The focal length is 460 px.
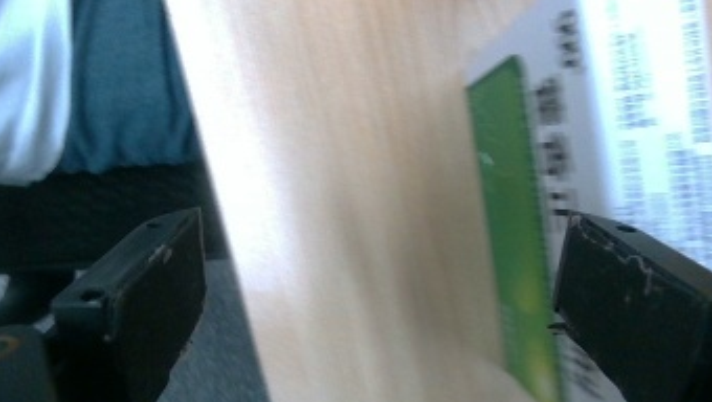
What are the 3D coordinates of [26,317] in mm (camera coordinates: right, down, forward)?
(-275, 97, 360)

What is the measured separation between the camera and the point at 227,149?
19.9 centimetres

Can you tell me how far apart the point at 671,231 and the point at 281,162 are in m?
0.142

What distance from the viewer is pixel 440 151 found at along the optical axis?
206 mm

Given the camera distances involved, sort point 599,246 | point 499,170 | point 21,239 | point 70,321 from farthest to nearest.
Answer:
point 21,239, point 499,170, point 599,246, point 70,321

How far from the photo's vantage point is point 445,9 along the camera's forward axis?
0.204m

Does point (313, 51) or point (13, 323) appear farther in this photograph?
point (13, 323)

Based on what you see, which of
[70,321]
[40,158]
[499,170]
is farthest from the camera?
[40,158]

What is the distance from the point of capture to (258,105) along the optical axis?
0.200m

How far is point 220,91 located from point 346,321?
11.7cm

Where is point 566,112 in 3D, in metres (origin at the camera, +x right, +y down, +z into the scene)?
(0.058, -0.025, 0.130)

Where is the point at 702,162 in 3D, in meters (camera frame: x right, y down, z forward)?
(0.086, -0.010, 0.117)

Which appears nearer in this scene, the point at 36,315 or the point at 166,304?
the point at 166,304

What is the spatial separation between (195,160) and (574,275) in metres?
0.276

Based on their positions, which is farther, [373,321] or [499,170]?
[373,321]

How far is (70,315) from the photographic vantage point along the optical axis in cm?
6.0

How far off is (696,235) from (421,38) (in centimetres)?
13.1

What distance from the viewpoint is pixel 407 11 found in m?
0.203

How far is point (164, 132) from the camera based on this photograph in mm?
279

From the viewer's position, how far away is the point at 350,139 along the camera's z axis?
203 millimetres

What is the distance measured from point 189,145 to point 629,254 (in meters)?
0.270

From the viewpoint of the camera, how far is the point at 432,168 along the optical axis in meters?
0.206

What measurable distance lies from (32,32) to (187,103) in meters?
0.084
